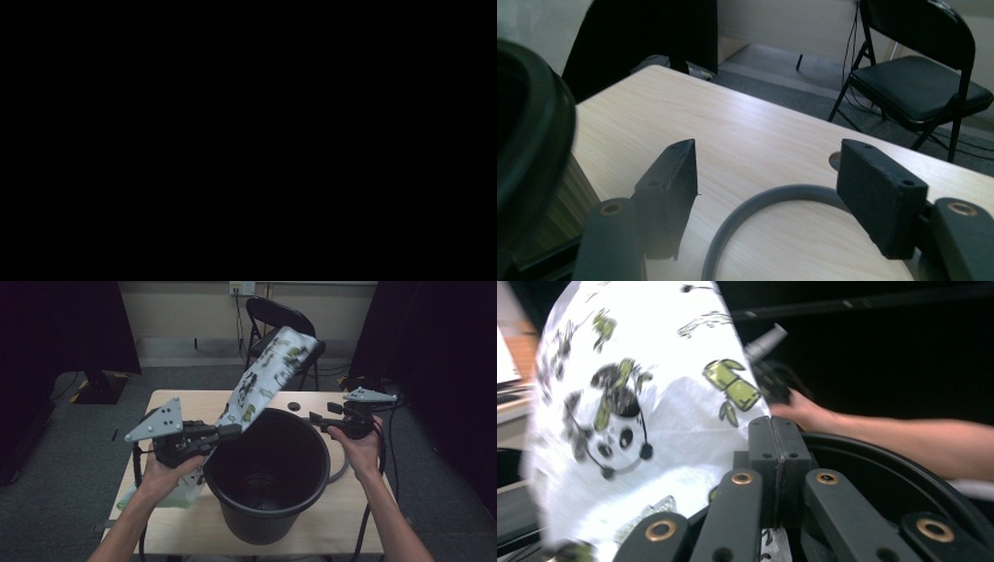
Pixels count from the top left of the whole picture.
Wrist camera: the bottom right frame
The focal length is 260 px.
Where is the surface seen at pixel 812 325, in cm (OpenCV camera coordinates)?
(29.0, -41.5, 110.0)

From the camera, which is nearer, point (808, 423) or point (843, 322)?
point (808, 423)

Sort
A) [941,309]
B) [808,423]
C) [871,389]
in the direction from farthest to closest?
[871,389] → [941,309] → [808,423]

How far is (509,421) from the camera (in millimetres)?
1275

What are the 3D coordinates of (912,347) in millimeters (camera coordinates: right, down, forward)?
(672, -301, 1018)

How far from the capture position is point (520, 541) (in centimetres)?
90.1

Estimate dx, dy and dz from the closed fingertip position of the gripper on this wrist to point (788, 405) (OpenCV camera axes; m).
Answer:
(0.045, -0.028, 0.215)

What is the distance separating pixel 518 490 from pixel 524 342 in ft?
9.645

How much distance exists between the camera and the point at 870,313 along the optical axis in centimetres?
101.2

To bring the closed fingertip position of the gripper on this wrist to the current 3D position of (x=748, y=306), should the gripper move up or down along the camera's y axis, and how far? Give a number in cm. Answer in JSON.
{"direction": "up", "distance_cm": 53.5}

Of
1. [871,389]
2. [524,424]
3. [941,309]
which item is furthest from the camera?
[524,424]

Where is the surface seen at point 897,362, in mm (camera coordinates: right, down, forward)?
(634, -249, 1060)

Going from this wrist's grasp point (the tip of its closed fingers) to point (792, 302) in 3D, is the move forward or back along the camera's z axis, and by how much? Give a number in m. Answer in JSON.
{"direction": "forward", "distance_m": 0.974}

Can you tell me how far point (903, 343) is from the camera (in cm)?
102.3

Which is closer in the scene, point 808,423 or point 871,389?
point 808,423

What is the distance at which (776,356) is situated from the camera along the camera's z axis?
1216 millimetres

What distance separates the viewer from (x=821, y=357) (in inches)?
45.19

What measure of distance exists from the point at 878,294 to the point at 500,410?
180.5 centimetres

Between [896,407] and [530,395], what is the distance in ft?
6.369

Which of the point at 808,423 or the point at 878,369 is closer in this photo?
the point at 808,423

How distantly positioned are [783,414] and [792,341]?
918 millimetres

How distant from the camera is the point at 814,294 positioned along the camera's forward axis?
3.435 ft

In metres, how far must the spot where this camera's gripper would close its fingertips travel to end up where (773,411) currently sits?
0.215

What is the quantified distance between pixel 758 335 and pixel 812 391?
0.372 meters

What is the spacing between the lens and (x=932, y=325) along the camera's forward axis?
967 mm

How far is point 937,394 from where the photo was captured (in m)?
1.066

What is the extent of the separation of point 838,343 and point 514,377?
1833 mm
